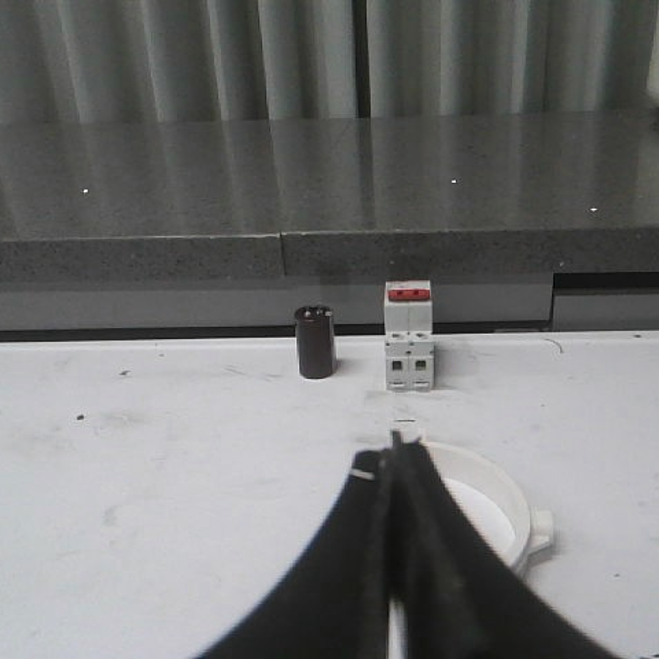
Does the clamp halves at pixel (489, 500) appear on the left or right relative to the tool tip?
Right.
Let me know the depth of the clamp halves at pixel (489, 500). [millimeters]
Approximately 397 mm.
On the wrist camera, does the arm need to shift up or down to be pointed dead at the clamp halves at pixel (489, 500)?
Down.
